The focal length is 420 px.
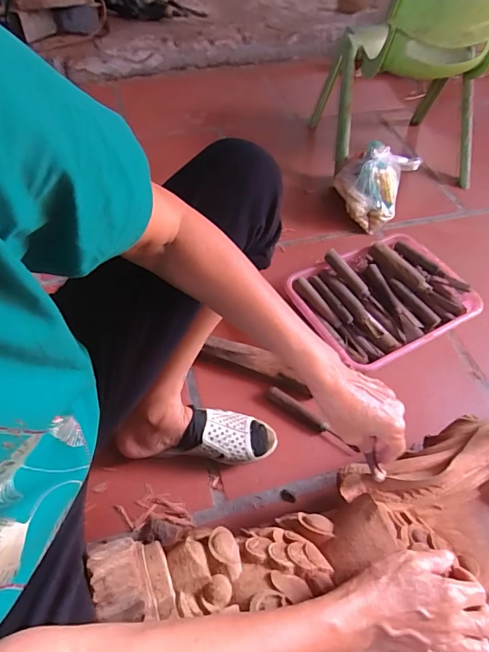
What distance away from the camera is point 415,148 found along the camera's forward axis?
4.362ft

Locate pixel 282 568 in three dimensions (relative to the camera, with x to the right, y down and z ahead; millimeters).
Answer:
(37, 233, 400)

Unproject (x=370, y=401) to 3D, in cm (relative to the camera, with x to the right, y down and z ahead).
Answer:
(12.6, 7.6, 41.7)

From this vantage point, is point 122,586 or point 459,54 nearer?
point 122,586

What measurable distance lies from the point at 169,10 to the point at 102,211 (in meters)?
1.63

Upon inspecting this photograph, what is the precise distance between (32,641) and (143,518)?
0.36 metres

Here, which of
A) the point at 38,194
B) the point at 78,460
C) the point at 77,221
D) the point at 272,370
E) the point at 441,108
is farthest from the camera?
the point at 441,108

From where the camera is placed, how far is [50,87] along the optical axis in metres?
0.20

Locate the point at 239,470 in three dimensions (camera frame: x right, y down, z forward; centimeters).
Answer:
(-0.8, 22.8, 65.5)

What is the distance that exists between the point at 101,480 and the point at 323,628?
0.41 metres

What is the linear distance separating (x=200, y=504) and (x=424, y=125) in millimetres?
1323

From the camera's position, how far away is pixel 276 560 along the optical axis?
40.8 cm

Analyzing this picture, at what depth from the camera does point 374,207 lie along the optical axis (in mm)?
958

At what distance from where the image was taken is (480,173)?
119.8 centimetres

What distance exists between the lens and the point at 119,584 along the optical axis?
36.8 cm

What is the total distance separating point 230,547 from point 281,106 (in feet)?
4.22

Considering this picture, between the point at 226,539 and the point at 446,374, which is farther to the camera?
the point at 446,374

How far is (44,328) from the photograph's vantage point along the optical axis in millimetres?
250

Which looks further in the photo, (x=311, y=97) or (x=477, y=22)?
(x=311, y=97)

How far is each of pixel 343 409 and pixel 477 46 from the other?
0.95 m

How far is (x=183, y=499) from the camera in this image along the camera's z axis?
0.61 m

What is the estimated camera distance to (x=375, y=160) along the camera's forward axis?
0.94 meters

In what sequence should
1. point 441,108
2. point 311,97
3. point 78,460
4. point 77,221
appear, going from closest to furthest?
1. point 77,221
2. point 78,460
3. point 441,108
4. point 311,97
